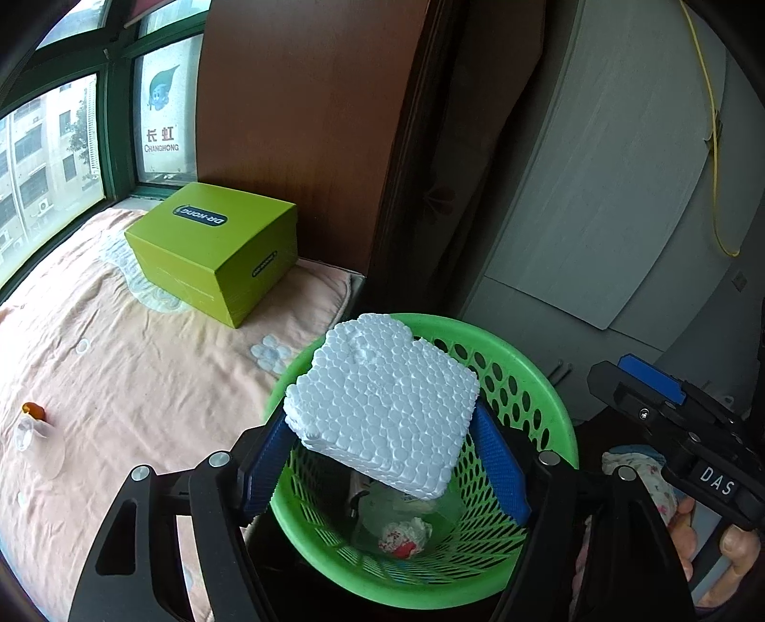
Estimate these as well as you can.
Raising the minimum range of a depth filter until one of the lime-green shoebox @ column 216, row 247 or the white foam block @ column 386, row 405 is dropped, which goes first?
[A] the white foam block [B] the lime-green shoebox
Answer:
A
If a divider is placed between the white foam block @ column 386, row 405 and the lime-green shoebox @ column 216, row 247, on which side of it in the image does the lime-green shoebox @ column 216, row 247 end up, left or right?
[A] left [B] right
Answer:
A
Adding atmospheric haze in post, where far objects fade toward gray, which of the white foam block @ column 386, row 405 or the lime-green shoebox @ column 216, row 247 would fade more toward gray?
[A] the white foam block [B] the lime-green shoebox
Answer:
B
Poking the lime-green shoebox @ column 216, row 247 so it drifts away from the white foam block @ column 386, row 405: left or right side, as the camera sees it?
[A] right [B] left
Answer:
A
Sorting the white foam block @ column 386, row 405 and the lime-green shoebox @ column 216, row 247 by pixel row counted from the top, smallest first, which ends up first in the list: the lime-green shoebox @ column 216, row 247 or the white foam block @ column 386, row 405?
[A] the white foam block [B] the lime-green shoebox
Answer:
B
